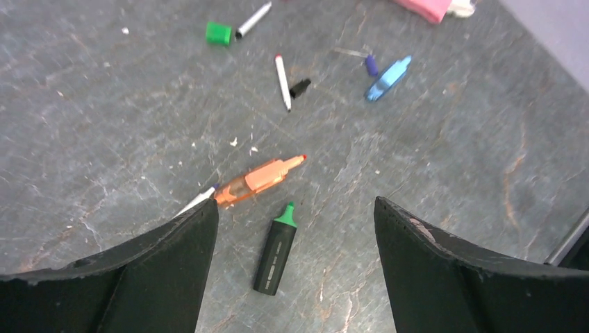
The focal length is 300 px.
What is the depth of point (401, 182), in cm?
39.0
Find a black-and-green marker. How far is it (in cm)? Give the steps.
Pixel: (283, 229)
Opposite edges: (263, 293), (291, 201)
Size in the image = sqrt((291 - 263)^2 + (293 - 201)^2) = 96 px
Real size: about 9.8 cm
Depth = focal length * real size / size in the image = 300 * 9.8 / 96 = 30.6 cm
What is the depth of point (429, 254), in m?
0.085
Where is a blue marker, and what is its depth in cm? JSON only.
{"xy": [393, 74], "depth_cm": 43.4}
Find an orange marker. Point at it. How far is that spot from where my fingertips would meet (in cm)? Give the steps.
Where the fingertips would meet: at (295, 205), depth: about 14.9 cm
Orange marker: at (269, 173), depth: about 34.1 cm
Forward = object depth - fingertip depth = 34.1 - 14.9 = 19.2 cm
Right of the fingertips: about -3.2 cm
Down from the fingertips: about -1.1 cm
Distance = sqrt(forward^2 + right^2 + down^2) = sqrt(19.2^2 + (-3.2)^2 + (-1.1)^2) = 19.5 cm
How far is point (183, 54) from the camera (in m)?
0.383
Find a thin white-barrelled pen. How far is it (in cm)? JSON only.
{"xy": [283, 82], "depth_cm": 39.3}
